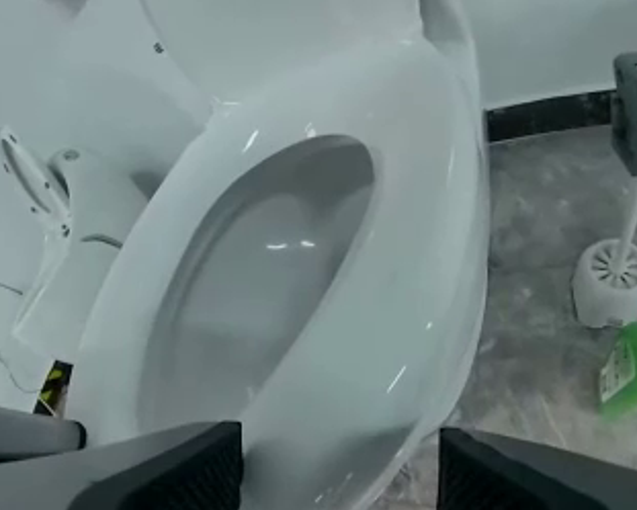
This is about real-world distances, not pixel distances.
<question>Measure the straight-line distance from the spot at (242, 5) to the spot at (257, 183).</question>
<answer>22.8 centimeters.</answer>
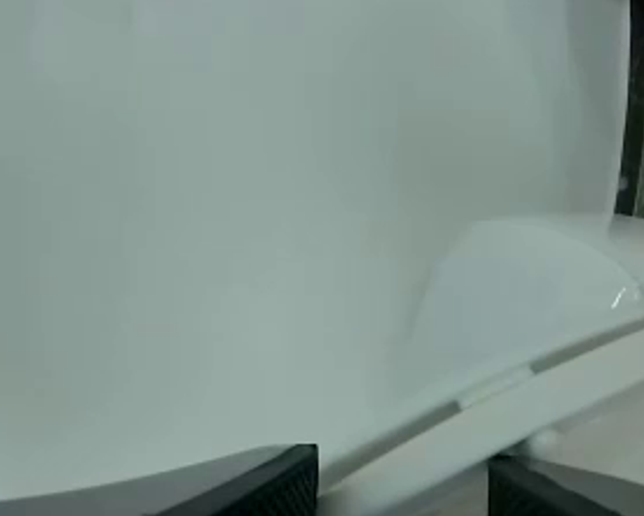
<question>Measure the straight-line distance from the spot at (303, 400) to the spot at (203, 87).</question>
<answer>36.8 centimeters.</answer>
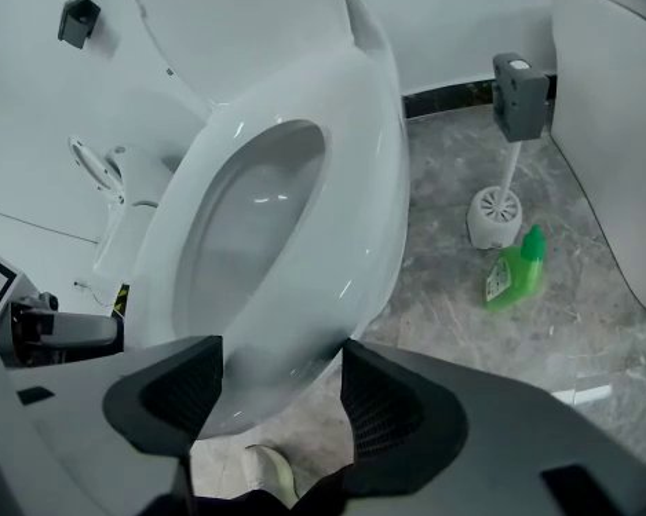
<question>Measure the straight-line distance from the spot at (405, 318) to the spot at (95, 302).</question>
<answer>189.2 centimeters.</answer>
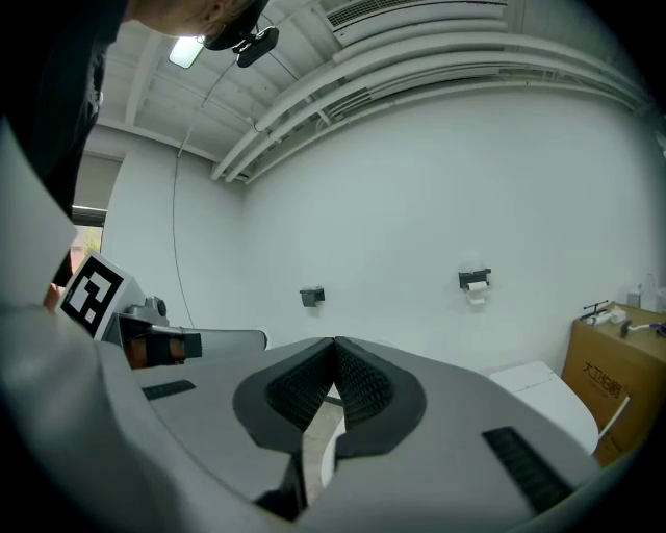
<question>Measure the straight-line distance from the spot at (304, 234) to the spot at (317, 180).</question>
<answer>49.9 centimeters.</answer>
